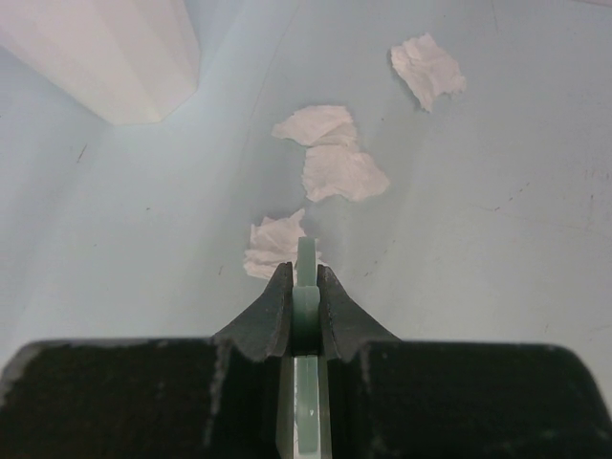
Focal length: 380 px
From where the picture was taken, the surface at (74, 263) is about 419 mm away.
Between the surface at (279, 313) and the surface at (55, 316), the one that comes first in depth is the surface at (279, 313).
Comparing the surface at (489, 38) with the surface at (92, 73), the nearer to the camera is the surface at (92, 73).
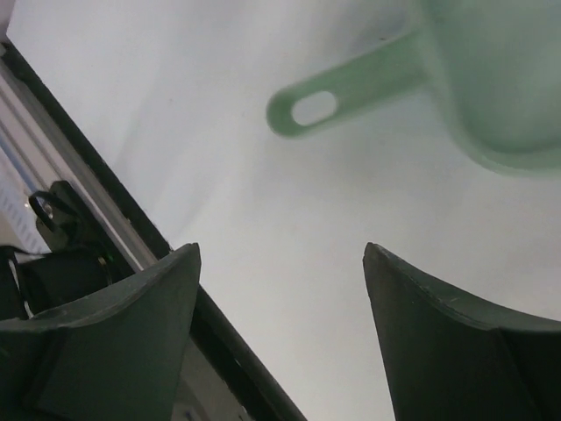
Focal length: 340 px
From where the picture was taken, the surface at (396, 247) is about 199 mm away.
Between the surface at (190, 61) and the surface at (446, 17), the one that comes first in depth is the surface at (446, 17).
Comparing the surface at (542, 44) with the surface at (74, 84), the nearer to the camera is the surface at (542, 44).
